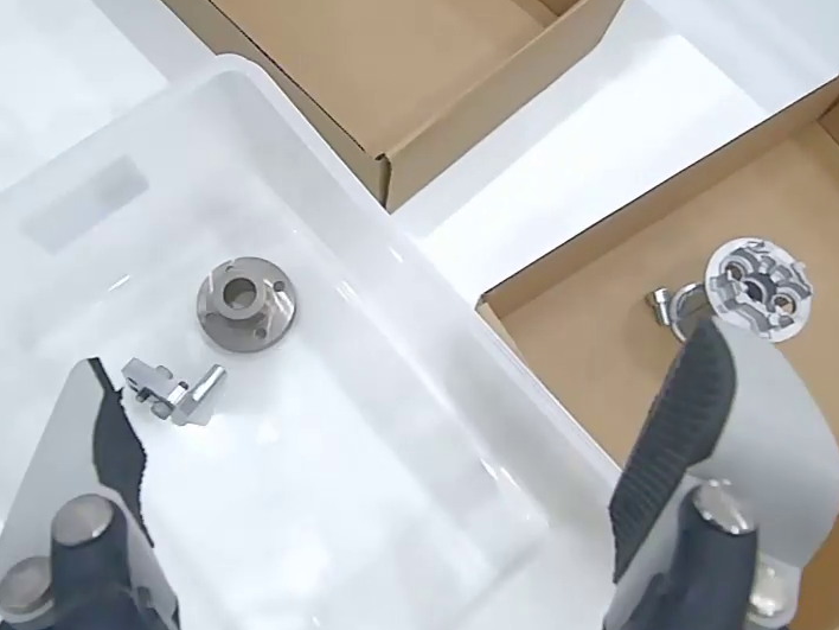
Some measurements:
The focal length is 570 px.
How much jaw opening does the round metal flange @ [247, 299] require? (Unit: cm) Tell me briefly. I'd put it at 5.6 cm.
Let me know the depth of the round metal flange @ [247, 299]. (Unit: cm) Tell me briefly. 32.8 cm, roughly.
